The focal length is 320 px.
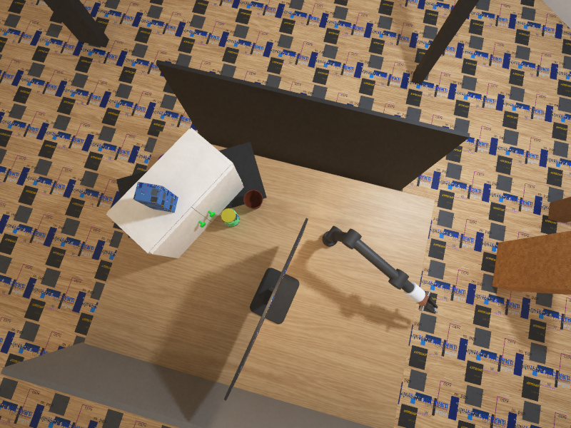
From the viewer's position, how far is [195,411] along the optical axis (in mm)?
1122

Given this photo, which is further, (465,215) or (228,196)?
(465,215)

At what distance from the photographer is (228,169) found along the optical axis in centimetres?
130.6

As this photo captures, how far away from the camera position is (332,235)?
136.5 centimetres

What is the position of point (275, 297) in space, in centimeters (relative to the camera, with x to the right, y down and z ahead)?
(-4.5, 38.4, 150.2)

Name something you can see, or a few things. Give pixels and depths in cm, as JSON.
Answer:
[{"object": "monitor", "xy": [278, 302], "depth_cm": 149.7}, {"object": "box", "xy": [155, 197], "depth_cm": 111.5}, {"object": "cup", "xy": [253, 199], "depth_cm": 159.6}, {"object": "jar", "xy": [230, 217], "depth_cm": 146.5}]

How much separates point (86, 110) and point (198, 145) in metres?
1.694

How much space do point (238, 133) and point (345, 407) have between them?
159.2 centimetres

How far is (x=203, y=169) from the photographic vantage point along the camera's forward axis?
4.287 feet

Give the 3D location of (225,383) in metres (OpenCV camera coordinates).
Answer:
(-0.265, 0.753, 1.443)

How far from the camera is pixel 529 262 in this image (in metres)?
1.906

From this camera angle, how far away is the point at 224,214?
1.469 m

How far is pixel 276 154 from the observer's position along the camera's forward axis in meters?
2.235

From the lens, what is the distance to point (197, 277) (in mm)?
1531

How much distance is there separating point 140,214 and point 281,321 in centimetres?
76.3

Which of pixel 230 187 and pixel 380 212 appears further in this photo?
pixel 380 212

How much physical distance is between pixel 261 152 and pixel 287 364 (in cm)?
138.4

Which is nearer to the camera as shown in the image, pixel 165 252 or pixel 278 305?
pixel 165 252
